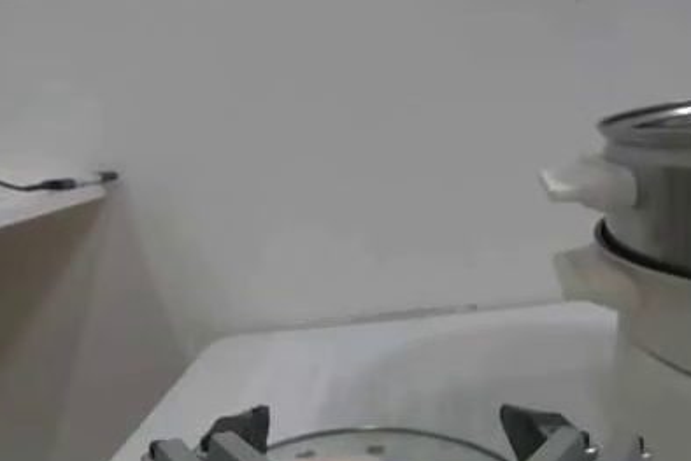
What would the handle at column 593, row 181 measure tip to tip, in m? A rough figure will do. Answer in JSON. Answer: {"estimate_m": 0.05}
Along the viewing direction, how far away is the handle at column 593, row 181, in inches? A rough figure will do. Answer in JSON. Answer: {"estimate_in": 13}
